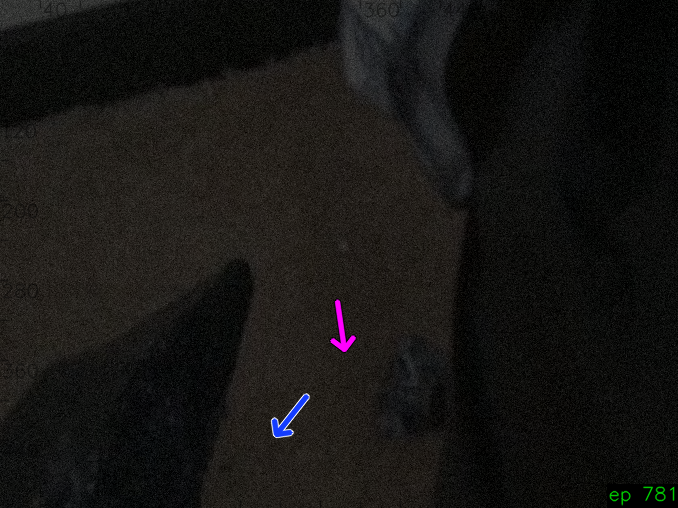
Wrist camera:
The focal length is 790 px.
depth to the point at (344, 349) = 45.5 cm
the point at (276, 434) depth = 44.0 cm
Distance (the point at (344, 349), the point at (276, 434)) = 5.0 cm
